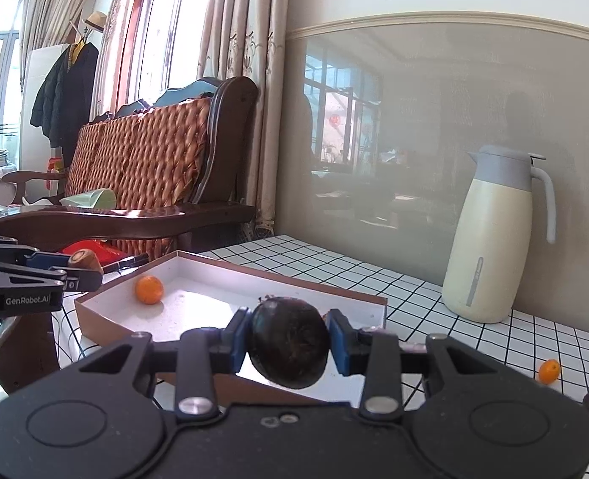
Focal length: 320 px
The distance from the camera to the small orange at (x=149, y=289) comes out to 16 inches.
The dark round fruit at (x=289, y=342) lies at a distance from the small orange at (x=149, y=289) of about 13 inches.
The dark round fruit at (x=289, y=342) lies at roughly 4 inches from the camera.
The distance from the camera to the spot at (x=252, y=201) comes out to 33 inches.
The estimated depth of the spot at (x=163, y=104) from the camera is 39 inches.
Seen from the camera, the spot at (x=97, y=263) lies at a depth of 9 inches.
